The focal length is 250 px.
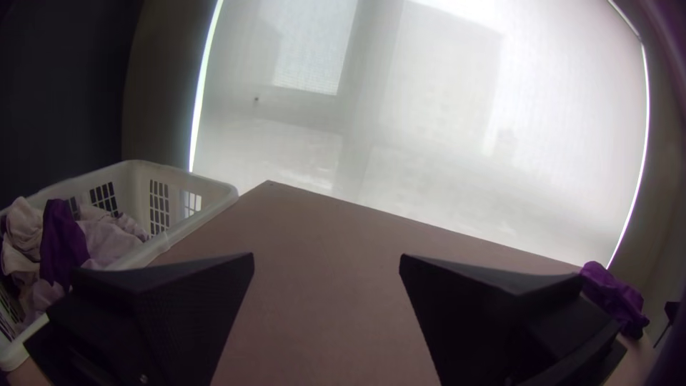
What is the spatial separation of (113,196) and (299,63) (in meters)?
0.62

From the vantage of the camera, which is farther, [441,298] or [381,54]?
[381,54]

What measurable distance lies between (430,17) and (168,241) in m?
0.78

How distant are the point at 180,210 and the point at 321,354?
496mm

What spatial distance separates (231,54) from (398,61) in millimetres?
505

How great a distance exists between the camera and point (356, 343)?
0.694 feet

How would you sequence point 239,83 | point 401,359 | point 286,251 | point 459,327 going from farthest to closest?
point 239,83, point 286,251, point 401,359, point 459,327

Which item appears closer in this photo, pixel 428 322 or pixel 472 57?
pixel 428 322

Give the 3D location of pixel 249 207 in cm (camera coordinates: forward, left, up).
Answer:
(43.5, 13.8, -1.8)

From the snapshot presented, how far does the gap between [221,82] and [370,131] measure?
0.49m

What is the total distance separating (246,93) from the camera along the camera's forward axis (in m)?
0.67

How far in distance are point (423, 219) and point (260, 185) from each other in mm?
454

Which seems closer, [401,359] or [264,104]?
[401,359]

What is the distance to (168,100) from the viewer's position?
74.5 centimetres

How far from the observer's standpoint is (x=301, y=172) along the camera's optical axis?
70.6cm

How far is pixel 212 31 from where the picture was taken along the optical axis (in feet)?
2.06

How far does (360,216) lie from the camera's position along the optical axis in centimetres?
50.5

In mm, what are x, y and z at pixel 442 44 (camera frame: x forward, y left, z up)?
(516, -315, 413)

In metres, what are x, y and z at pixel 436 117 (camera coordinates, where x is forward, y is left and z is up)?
(0.581, -0.292, 0.212)

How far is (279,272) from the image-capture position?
0.957ft

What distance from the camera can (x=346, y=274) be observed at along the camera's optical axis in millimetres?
316

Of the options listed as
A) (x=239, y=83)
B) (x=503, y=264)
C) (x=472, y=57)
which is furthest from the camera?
(x=239, y=83)

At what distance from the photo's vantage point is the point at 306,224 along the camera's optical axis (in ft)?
1.39
